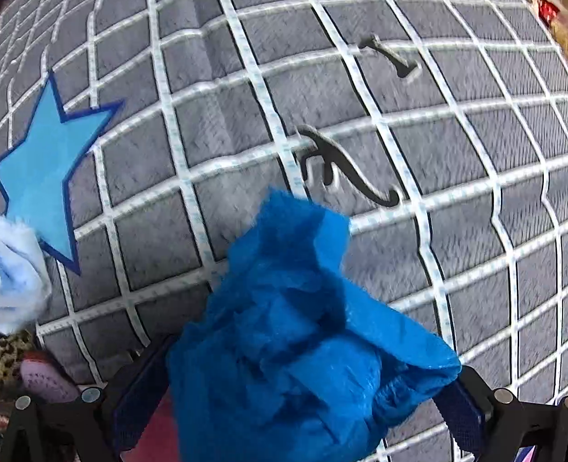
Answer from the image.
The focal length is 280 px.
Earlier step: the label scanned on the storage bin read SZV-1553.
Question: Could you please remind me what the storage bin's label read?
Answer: SZV-1553

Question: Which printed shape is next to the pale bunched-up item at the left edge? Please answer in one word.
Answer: Star

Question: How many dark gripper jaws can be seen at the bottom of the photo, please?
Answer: There are two dark gripper jaws.

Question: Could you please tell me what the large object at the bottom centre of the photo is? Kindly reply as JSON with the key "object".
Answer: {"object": "crumpled blue cloth"}

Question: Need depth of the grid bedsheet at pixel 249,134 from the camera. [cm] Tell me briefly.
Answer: About 11.0 cm from the camera.

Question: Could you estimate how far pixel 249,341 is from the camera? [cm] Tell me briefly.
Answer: I'd estimate 6.4 cm.

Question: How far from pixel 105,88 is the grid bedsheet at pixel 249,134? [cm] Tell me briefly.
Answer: About 9.1 cm, straight-line.

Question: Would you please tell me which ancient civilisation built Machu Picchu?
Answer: The Inca

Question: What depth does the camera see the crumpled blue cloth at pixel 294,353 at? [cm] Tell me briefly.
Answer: Close to 6.0 cm.

